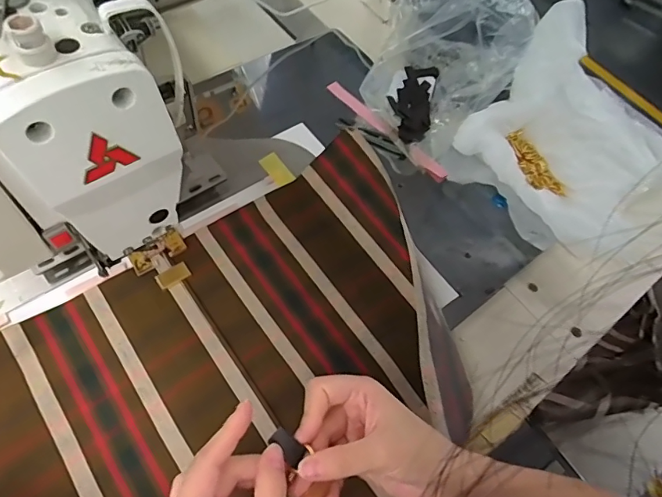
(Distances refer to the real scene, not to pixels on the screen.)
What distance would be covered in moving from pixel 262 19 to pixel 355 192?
1.153ft

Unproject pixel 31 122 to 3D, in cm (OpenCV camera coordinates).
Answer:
(-16.6, -7.0, 25.7)

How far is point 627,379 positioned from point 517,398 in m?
0.458

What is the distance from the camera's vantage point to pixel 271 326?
0.468m

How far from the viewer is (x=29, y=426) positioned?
0.401 m

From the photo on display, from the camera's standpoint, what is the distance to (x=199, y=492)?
0.822 feet

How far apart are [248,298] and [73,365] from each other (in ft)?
0.559

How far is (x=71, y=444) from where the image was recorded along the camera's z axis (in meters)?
0.399

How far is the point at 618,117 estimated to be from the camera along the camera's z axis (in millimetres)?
630

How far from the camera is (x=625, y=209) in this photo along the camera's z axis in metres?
0.581

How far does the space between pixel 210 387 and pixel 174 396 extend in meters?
0.033

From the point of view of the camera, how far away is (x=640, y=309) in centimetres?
89.0

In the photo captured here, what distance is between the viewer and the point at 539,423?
828 mm

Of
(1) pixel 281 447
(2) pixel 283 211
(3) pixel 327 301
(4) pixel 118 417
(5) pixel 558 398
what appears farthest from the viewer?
(5) pixel 558 398

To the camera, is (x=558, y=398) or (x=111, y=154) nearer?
(x=111, y=154)

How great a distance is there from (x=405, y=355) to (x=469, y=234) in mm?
173

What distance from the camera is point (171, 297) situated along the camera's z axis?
47.0 cm

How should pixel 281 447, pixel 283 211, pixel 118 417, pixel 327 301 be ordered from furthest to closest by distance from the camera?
pixel 283 211, pixel 327 301, pixel 118 417, pixel 281 447

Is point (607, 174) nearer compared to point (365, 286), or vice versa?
point (365, 286)

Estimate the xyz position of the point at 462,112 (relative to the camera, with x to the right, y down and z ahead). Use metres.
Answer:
(0.170, -0.175, 0.594)

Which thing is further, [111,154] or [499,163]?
[499,163]

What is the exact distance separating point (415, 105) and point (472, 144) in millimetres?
98

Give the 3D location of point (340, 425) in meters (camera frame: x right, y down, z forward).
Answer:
(0.007, 0.124, 0.324)
